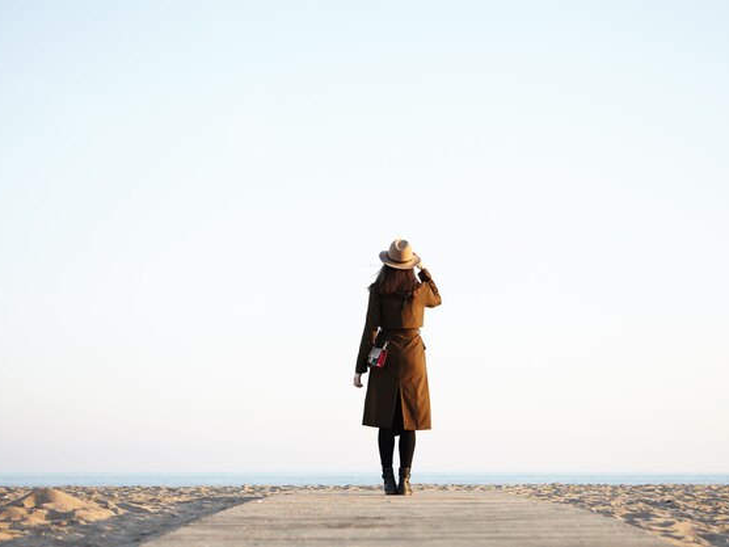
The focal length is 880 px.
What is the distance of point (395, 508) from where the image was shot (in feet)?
17.8

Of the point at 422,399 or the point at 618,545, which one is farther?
the point at 422,399

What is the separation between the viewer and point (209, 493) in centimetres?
1083

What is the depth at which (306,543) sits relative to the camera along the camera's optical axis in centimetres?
382

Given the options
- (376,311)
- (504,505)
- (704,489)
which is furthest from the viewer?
(704,489)

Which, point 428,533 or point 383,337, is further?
point 383,337

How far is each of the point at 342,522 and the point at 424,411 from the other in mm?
3027

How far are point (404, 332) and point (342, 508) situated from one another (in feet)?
7.79

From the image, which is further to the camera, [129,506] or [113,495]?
[113,495]

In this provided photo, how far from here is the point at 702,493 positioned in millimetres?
10493

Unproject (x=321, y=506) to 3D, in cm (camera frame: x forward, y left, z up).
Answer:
(551, 27, -145)

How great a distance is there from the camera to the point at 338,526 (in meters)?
4.42

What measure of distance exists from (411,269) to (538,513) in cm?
291

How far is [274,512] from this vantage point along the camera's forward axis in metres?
5.13

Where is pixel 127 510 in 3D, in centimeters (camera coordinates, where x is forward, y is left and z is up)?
(755, 202, -203)

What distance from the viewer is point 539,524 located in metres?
4.47

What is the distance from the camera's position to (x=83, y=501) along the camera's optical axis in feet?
24.9

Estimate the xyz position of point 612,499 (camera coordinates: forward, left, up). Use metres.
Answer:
(9.57, -2.70, -2.45)

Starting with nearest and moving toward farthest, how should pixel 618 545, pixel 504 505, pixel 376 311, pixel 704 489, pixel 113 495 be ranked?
pixel 618 545 → pixel 504 505 → pixel 376 311 → pixel 113 495 → pixel 704 489

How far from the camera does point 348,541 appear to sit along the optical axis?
12.9 feet

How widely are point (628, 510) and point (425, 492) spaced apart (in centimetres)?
183

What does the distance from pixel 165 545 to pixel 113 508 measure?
4.27m

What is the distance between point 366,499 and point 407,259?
202cm
